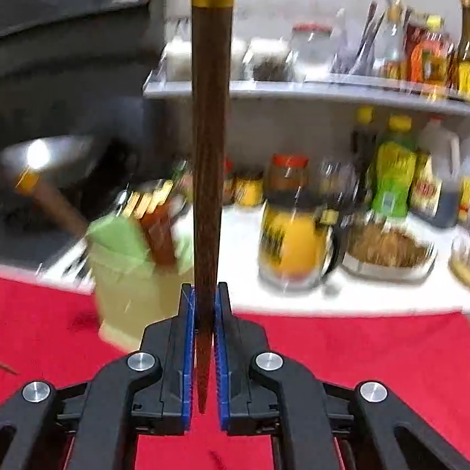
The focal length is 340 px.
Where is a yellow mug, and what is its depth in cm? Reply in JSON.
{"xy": [300, 234], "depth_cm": 43.5}
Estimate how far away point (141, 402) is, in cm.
6.6
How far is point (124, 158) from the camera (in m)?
0.86
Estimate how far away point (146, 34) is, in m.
0.71
